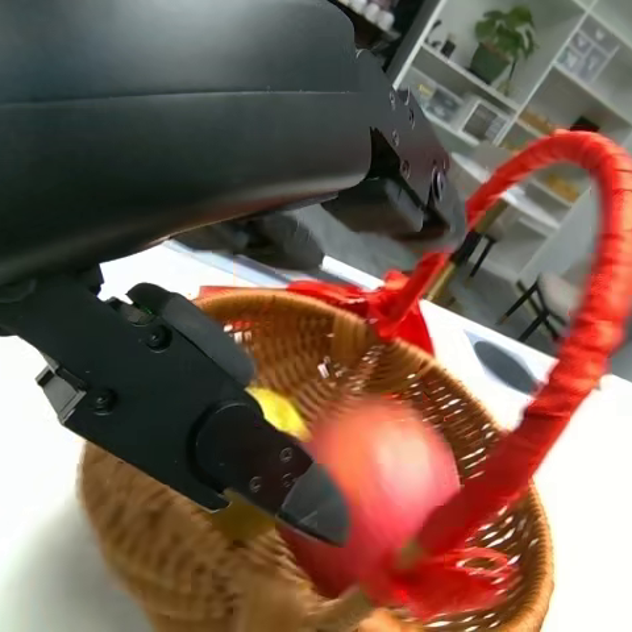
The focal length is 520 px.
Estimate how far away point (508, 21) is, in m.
3.24
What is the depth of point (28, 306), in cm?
7.2
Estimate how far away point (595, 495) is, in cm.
42.8
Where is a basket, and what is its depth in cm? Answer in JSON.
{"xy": [196, 579], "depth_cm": 14.2}
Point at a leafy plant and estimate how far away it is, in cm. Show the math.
Location: (504, 32)
Opposite edges: (479, 40), (533, 30)
Span in pixels = sqrt((533 - 479)**2 + (40 - 30)**2) = 55 px
Real span ~ 34.8 cm
Distance = focal length * real span / span in pixels = 520 * 34.8 / 55 = 329.0 cm
